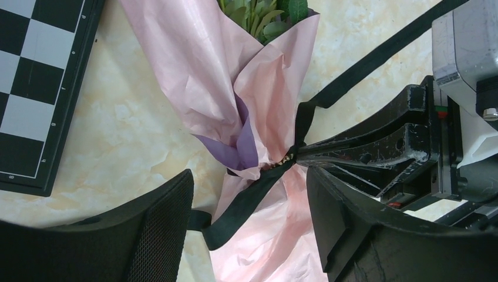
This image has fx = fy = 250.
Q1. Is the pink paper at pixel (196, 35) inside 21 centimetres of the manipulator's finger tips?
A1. yes

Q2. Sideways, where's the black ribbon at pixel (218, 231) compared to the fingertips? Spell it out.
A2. three centimetres to the left

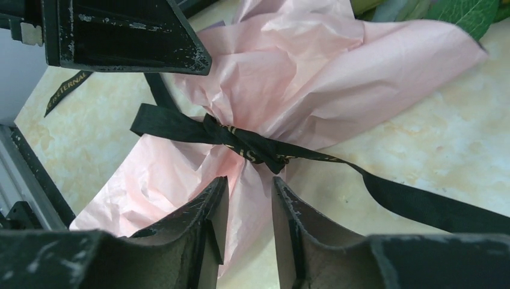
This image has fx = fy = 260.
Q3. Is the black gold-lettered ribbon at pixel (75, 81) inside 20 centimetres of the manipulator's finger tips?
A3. no

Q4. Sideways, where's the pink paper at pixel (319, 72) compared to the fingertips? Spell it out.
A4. five centimetres to the right

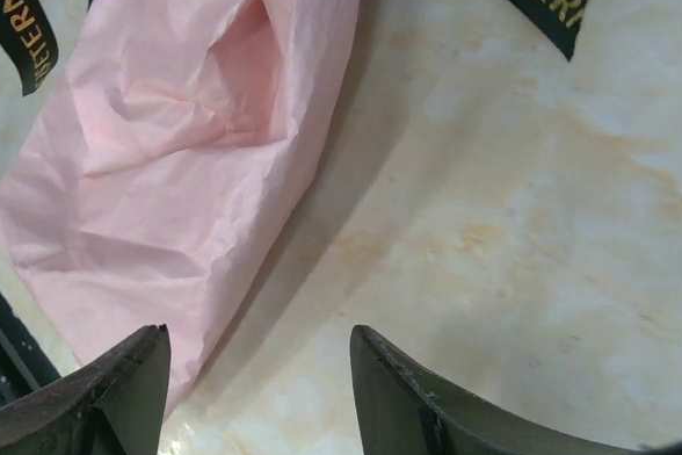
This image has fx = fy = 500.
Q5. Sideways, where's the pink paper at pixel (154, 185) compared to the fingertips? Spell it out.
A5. four centimetres to the left

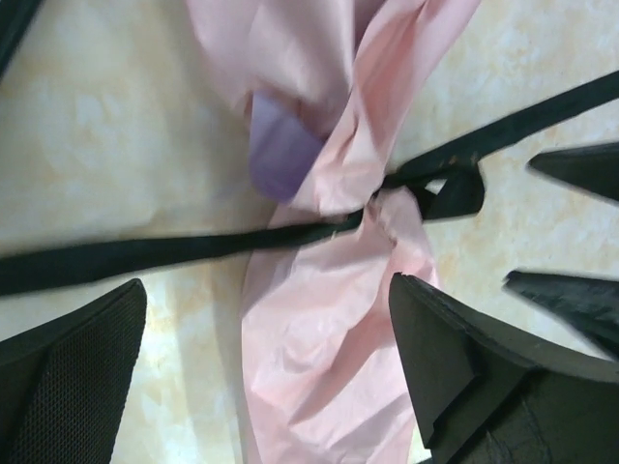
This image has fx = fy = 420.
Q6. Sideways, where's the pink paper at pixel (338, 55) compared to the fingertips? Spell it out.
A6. three centimetres to the right

